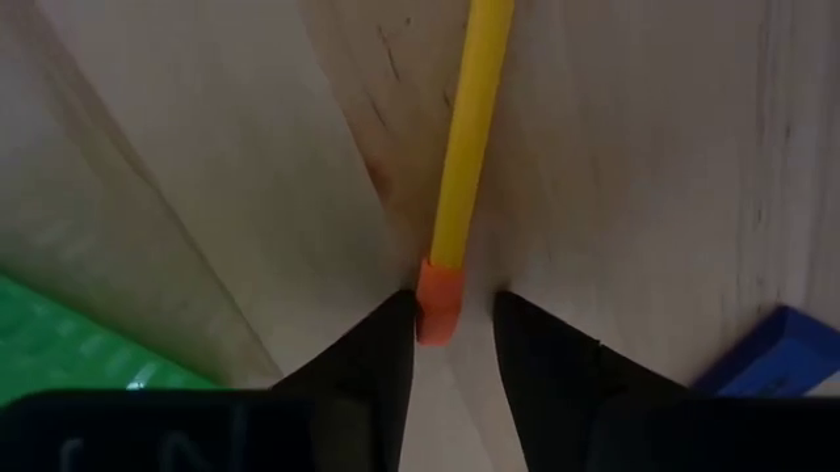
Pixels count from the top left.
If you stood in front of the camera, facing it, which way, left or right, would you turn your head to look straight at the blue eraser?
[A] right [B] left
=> B
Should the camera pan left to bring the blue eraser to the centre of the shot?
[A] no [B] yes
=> A
